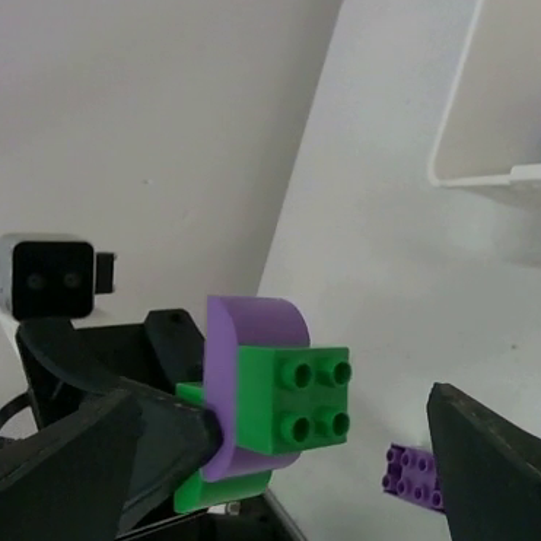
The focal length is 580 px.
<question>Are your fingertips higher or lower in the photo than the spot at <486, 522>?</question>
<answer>higher</answer>
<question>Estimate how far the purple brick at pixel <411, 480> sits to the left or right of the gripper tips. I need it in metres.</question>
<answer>right: 0.069 m</answer>
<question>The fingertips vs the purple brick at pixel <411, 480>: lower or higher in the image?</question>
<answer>higher</answer>
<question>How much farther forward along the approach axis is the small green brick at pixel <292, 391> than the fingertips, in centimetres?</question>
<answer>1.7 cm</answer>
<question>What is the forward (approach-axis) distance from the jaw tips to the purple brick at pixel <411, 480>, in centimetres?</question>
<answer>6.5 cm</answer>
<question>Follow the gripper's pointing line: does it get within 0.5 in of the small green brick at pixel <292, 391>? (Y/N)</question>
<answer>N</answer>
